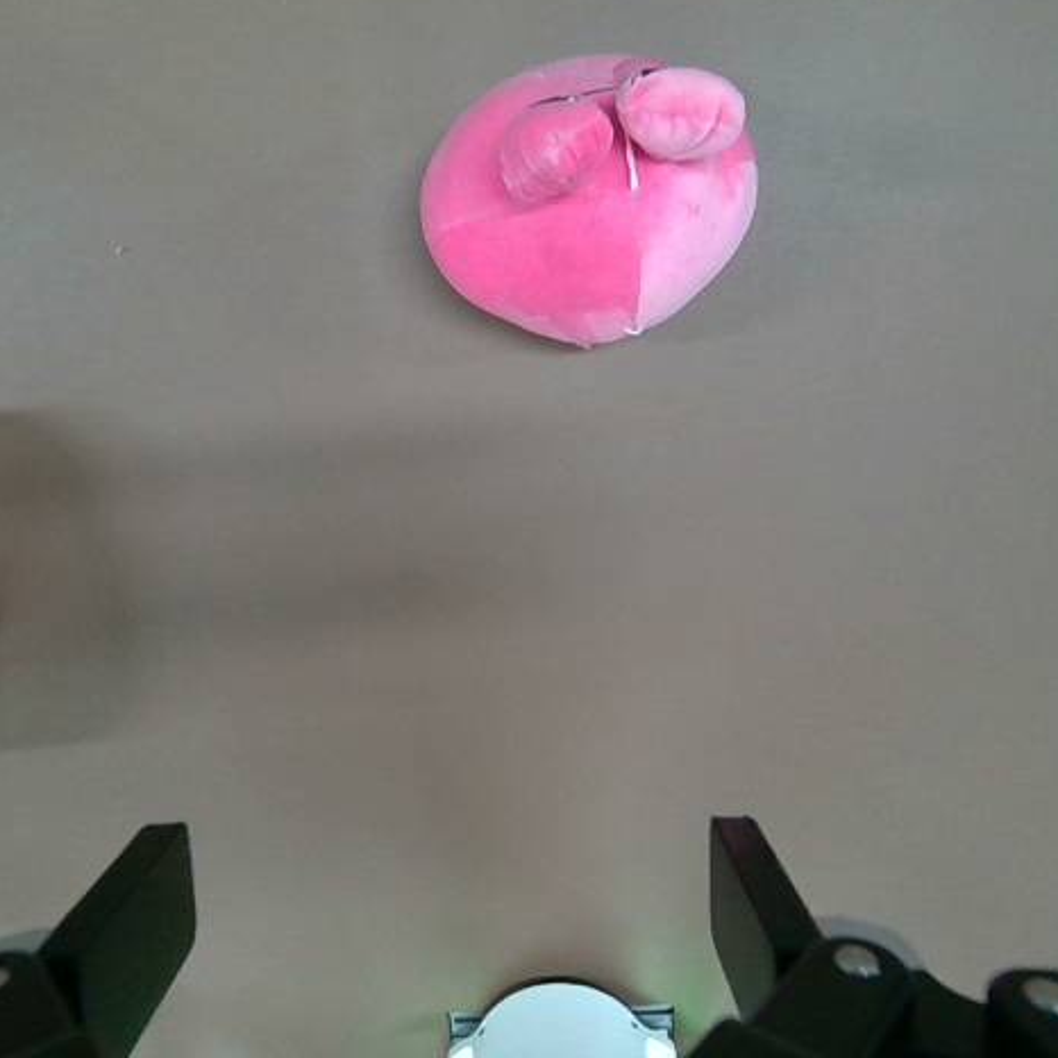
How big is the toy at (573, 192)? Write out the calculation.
True size ≈ 17.3 cm
Edges: (433, 161), (743, 231)
Size in the image = √((743 - 433)² + (231 - 161)²) = 318 px
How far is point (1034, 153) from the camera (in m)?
0.540
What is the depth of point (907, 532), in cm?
60.6
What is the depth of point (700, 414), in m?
0.591
